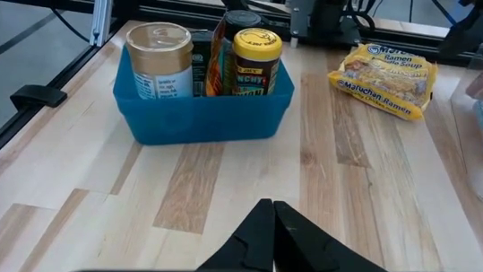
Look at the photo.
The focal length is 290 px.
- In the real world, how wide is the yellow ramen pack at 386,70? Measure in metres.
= 0.129
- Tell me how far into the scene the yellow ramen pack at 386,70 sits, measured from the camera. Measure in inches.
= 15.9
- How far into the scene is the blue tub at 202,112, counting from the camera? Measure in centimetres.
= 30.1
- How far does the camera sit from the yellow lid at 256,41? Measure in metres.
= 0.281
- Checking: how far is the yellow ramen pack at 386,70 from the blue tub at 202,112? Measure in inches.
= 10.8
